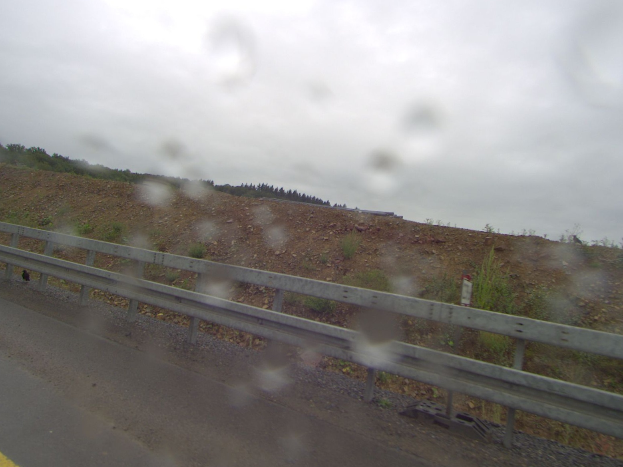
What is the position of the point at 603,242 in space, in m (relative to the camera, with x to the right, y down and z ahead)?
(7.48, 0.22, 10.41)

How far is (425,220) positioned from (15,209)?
2091 centimetres

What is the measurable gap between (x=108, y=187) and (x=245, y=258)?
1286 cm

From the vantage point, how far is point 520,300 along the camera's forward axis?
9461mm

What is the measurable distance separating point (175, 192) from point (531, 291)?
15497 mm

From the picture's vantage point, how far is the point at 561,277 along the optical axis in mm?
9849

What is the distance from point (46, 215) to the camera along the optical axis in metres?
18.9

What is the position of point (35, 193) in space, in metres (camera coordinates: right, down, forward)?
(-16.05, -2.22, 22.39)

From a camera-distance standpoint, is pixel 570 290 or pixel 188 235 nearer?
pixel 570 290

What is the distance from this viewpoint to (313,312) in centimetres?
1011

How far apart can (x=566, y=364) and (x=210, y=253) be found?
9811 mm

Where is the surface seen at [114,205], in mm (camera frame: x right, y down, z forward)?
(-9608, -1316, 18902)

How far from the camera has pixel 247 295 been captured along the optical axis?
11056 mm

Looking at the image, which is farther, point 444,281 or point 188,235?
point 188,235

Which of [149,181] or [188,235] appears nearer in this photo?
[188,235]

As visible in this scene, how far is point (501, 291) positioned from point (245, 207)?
1021cm

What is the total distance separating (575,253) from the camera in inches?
417

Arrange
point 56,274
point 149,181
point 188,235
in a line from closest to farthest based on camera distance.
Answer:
point 56,274 < point 188,235 < point 149,181

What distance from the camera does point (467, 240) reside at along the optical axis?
11911 millimetres

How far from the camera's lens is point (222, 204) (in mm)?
16846

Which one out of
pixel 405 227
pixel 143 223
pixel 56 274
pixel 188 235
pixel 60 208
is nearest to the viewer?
pixel 56 274

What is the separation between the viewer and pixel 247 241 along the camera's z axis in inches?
537

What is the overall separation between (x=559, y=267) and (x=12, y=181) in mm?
30017
